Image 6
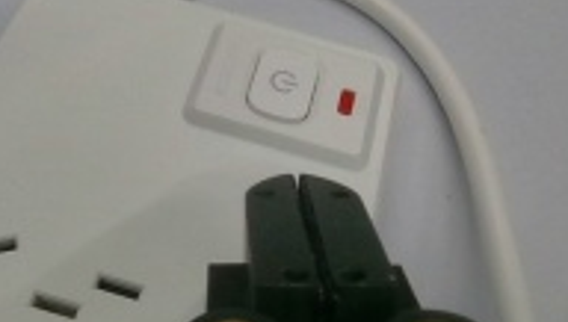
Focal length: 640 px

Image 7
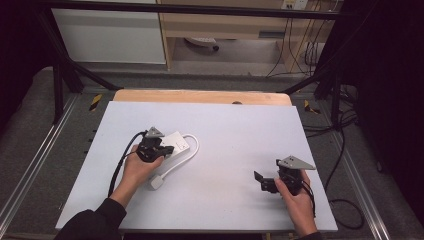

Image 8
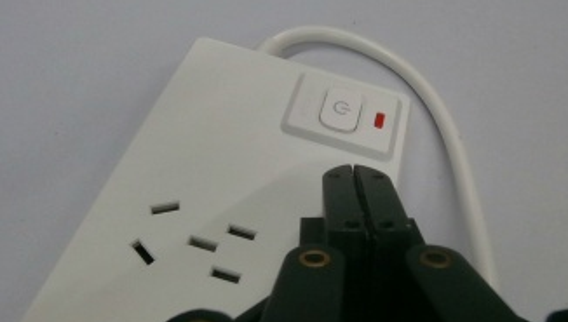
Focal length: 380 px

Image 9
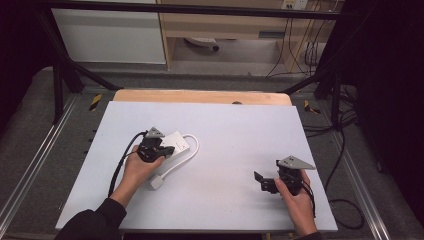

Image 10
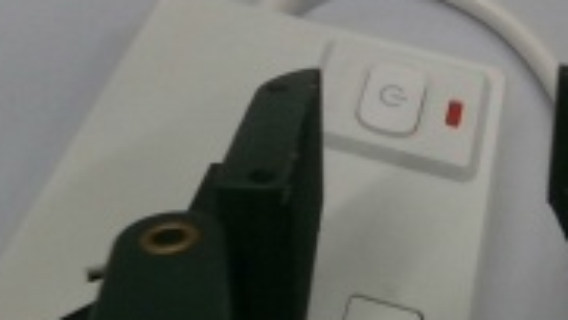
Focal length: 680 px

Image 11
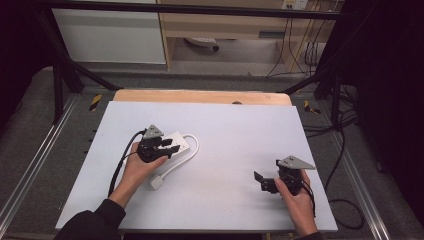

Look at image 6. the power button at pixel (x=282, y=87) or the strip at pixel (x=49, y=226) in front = strip
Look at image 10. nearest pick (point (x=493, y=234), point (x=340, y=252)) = point (x=340, y=252)
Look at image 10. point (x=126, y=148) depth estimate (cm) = 14.3
